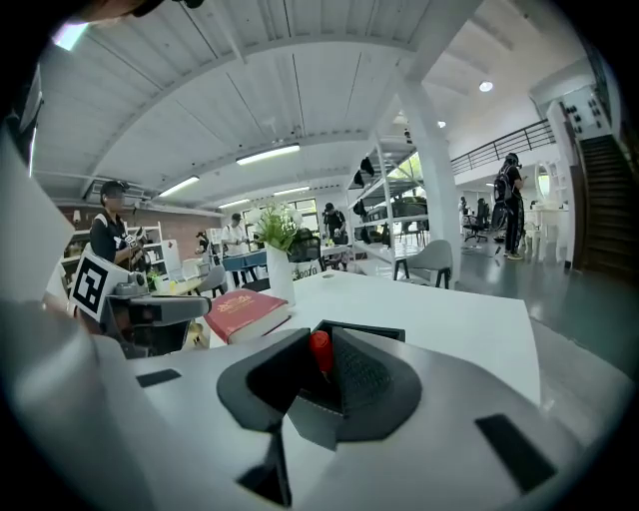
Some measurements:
In this picture, how far from the camera is point (431,235), in cm? Return JSON. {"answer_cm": 134}
Next, the distance between point (190,192) and point (324,305). Report lengths in cm. Return JSON. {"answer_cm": 528}
What is the distance between the camera and point (256,159), in cm? Return JSON. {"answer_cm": 232}
I'm trying to tell which is farther from the camera, point (190,192) or point (209,232). Return JSON. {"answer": "point (209,232)"}
Depth estimate for point (414,320), please. Report lengths in cm. Return JSON. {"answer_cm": 29}
How far apart are point (387,292) and point (256,159) in real space, point to point, in cm? Return JSON. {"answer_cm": 295}
What's the distance to point (324,305) from the camera position, in cm? Return JSON. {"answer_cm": 44}
Roughly how far is point (431,235) from point (414,320) in the actual scene, in cm? Return JSON. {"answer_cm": 145}
